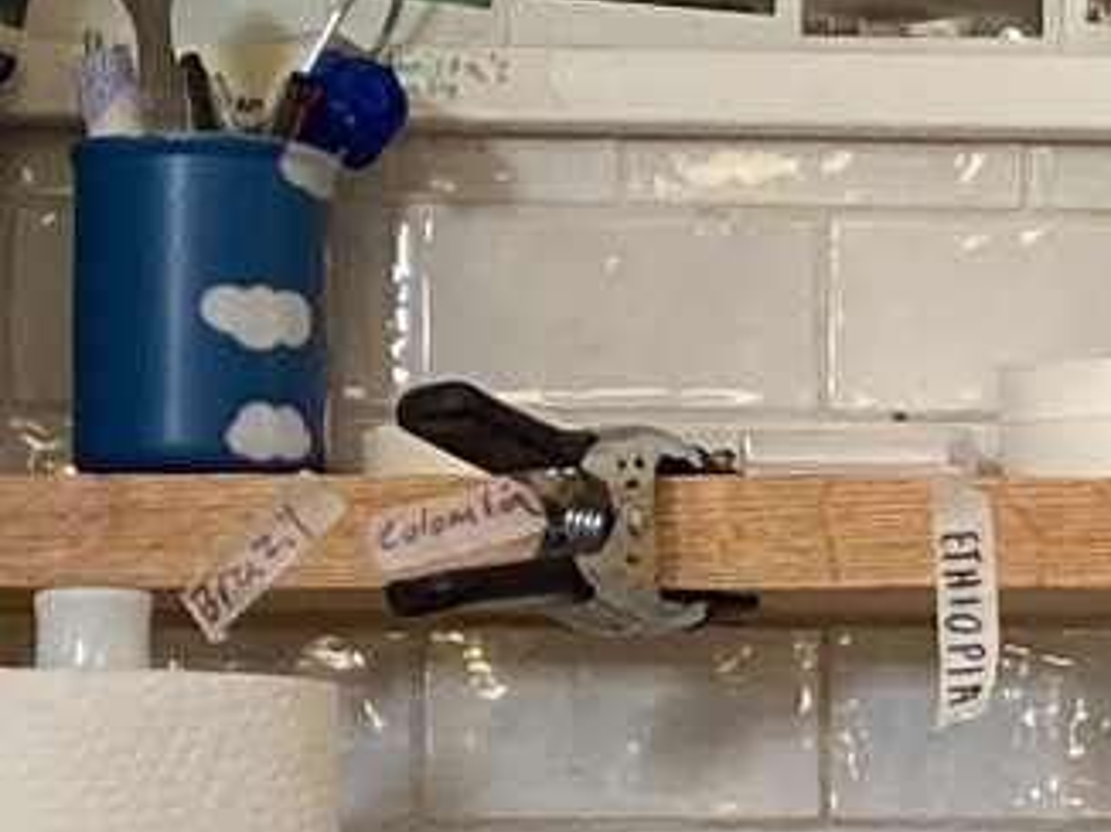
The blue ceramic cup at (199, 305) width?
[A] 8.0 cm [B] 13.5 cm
[A]
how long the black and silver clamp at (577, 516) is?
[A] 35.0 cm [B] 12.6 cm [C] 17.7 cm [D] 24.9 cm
[B]
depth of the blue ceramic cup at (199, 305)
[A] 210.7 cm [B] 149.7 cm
[B]
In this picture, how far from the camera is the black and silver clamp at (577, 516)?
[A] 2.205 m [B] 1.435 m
[B]
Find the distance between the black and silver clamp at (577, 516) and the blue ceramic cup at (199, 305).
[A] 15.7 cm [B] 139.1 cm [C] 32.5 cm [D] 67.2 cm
[A]
